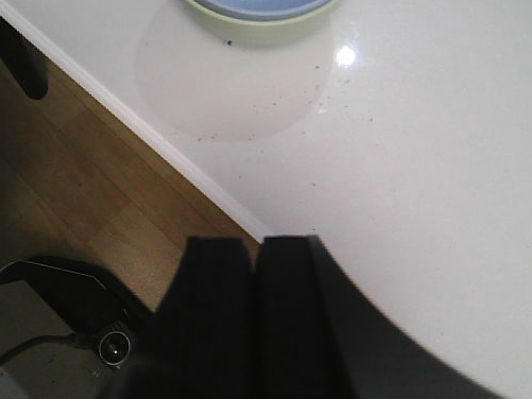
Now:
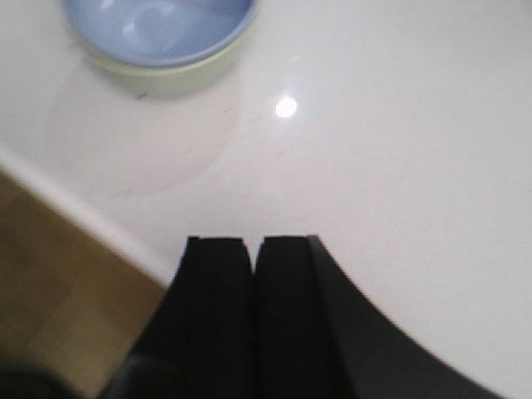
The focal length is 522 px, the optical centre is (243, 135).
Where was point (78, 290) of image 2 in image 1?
[136, 201]
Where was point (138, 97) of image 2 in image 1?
[226, 43]
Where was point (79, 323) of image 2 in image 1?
[135, 230]
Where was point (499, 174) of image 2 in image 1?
out of view
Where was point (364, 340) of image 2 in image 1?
on the gripper
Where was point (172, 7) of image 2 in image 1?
out of view
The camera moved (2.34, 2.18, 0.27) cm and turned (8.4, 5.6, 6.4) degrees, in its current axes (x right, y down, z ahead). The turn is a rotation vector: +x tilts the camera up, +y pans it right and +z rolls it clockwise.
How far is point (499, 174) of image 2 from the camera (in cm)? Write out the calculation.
Same point in image 1: out of view, so can't triangulate
Estimated depth ≈ 36.5 cm
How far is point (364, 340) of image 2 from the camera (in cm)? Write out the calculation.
Same point in image 1: it moves with the camera, so can't triangulate
Estimated depth ≈ 7.8 cm
